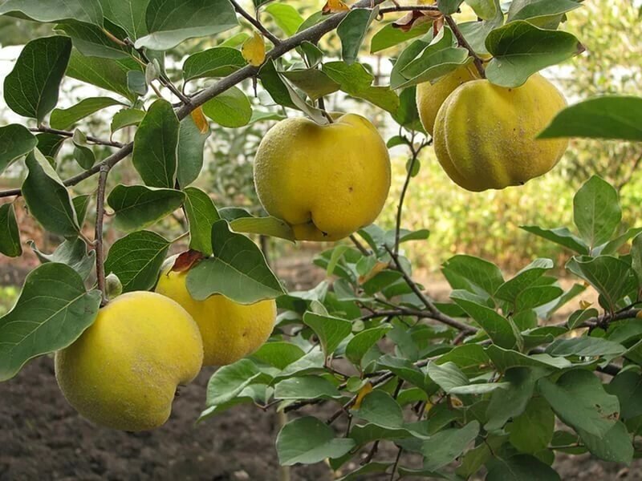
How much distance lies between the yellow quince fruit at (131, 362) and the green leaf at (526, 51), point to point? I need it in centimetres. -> 32.2
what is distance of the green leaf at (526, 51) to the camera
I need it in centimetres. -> 83.9
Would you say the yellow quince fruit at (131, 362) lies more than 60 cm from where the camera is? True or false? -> true
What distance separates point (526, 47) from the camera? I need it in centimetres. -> 83.8
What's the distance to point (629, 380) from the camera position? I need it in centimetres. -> 108.4
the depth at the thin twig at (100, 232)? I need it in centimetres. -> 78.2
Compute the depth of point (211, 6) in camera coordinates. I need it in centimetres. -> 83.7
